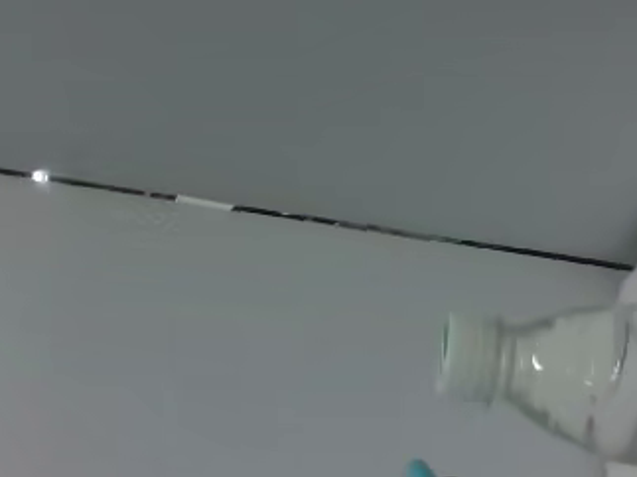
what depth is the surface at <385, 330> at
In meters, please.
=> About 0.911 meters from the camera.
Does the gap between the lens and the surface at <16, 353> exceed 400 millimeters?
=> Yep.
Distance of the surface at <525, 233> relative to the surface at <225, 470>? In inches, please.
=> They're about 11.2 inches apart.
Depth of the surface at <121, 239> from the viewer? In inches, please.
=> About 36.4 inches.
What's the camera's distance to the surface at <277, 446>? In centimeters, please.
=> Roughly 87.9 centimeters from the viewpoint.
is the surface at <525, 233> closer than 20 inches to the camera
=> Nope.
